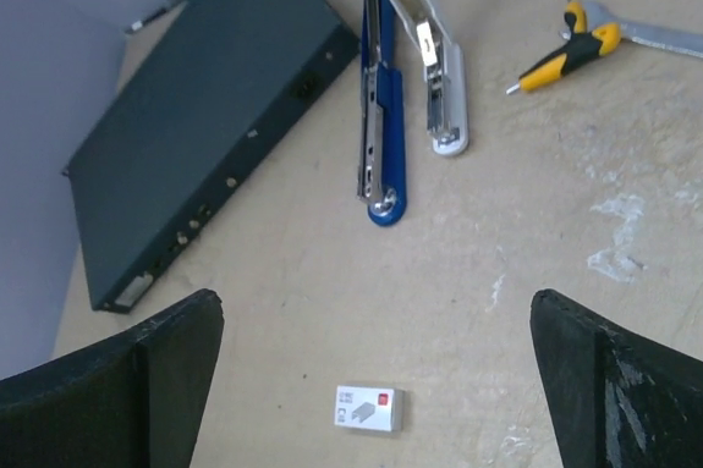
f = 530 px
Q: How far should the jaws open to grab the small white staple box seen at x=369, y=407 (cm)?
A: 3.1
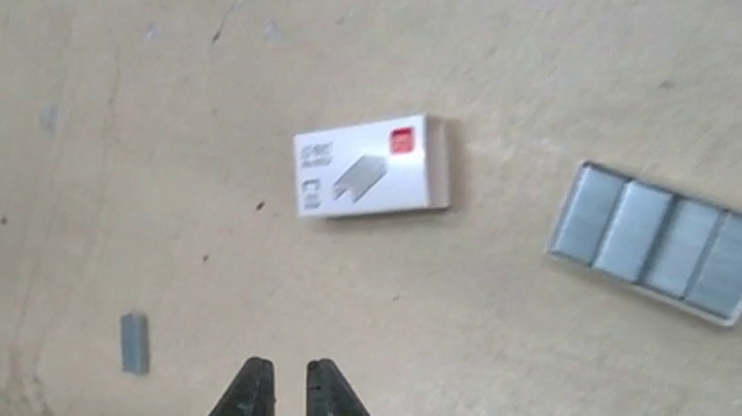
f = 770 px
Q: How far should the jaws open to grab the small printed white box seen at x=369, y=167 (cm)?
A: 3.0
